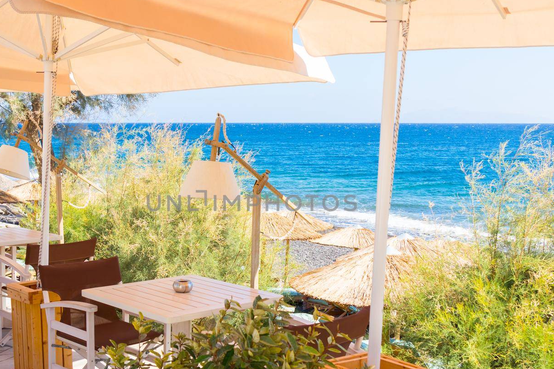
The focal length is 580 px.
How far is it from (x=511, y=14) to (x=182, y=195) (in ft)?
6.82

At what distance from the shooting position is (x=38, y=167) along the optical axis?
11.3 metres

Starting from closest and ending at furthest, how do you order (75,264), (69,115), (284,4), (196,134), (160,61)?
(284,4)
(75,264)
(160,61)
(69,115)
(196,134)

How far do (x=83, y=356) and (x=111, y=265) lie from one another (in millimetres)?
649

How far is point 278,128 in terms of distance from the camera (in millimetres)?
45286

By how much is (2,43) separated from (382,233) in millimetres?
2868

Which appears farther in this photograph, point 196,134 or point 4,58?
point 196,134

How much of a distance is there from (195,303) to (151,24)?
1.65m

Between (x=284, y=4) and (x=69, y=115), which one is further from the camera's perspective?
(x=69, y=115)

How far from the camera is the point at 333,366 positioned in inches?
82.0

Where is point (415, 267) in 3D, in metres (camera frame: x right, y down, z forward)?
(1.09, 0.66, 4.68)

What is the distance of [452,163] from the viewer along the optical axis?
108 feet

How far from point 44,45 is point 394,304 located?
3287 millimetres

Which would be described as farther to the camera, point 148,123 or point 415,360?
point 148,123

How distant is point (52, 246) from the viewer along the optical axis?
437 centimetres

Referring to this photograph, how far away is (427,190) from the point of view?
29982mm

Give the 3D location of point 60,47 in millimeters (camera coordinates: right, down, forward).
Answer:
(-1767, -1121, 4730)

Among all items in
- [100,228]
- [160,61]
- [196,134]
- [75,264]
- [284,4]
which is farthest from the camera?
[196,134]

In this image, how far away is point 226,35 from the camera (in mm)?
2779

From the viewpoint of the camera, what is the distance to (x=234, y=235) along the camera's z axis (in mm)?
6670

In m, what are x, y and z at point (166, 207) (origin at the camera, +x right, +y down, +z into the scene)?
(-1.28, 0.26, 6.70)

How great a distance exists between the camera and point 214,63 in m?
4.40

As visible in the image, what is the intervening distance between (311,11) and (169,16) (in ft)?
4.37
